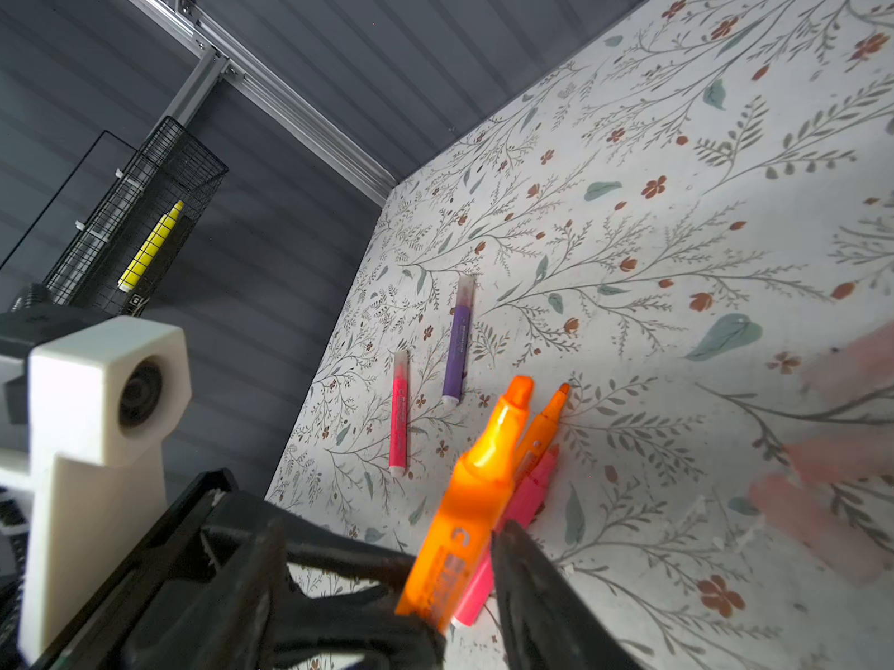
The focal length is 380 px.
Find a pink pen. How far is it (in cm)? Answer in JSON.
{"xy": [399, 398], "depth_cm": 39.2}
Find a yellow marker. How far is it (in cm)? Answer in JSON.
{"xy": [127, 282], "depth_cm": 43.5}
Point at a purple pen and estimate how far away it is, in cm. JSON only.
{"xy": [462, 308], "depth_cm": 37.4}
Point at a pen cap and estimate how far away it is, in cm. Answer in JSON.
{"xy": [500, 450], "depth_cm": 8.9}
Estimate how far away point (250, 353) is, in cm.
64.3
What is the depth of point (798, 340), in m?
0.173
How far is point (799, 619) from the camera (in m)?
0.138
